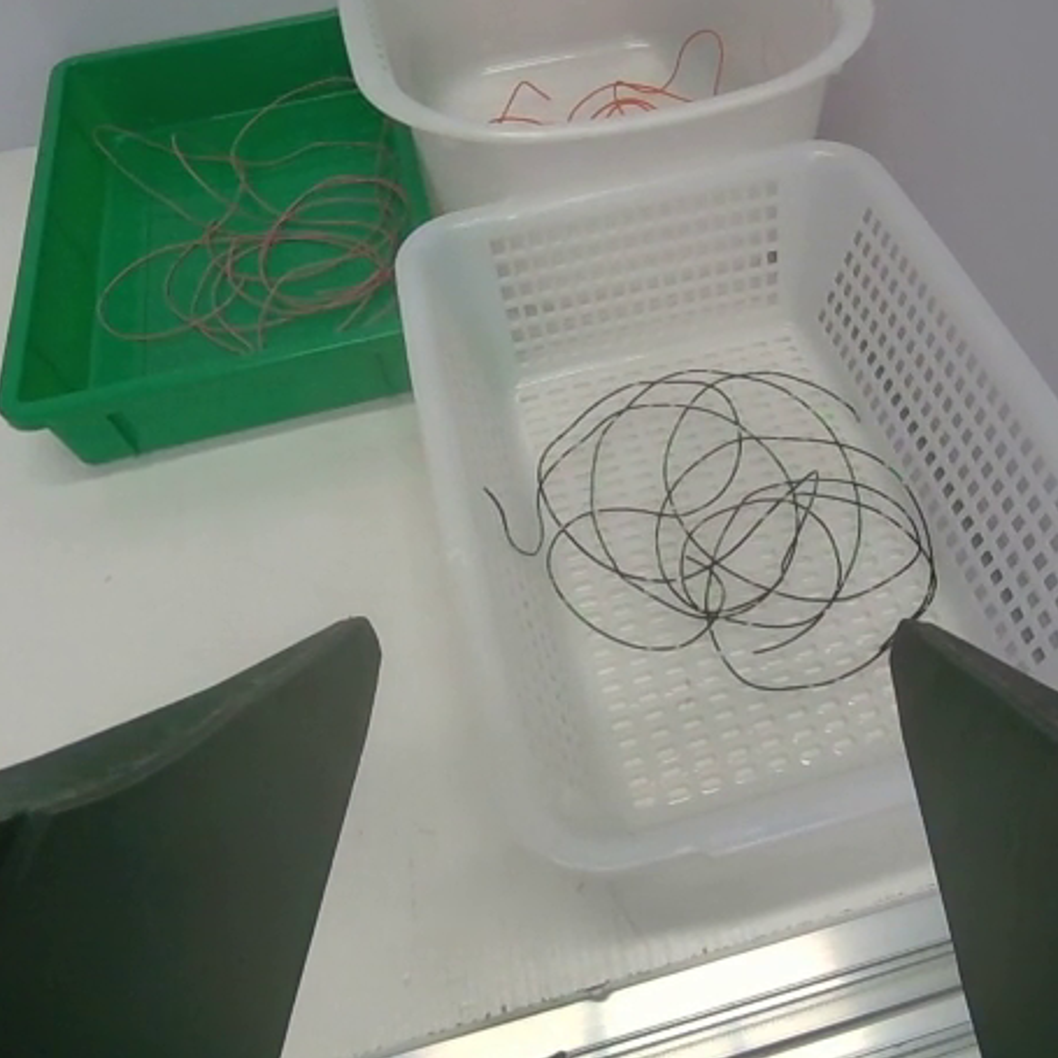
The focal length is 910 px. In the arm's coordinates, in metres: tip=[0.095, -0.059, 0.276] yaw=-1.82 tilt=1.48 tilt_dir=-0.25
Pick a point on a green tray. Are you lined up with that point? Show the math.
Green tray: pixel (110, 396)
Going straight down, the gripper lands at: (650, 937)
Offset right in the picture ≈ -0.285 m
Offset up in the picture ≈ 0.260 m
Picture right, in the arm's axes = (cos(yaw), sin(yaw)) = (cos(-1.82), sin(-1.82)) = (-0.247, -0.969)
Picture up, in the arm's axes = (-sin(yaw), cos(yaw)) = (0.969, -0.247)
Move = offset right * picture right + offset up * picture up = -0.285 * (-0.247, -0.969) + 0.260 * (0.969, -0.247) = (0.322, 0.212) m
Target = tip + move = (0.095, -0.059) + (0.322, 0.212) = (0.417, 0.153) m
Length of the move = sqrt(0.322^2 + 0.212^2) = 0.386 m
Lined up (within 0.02 m)? 0.386 >= 0.02, so no
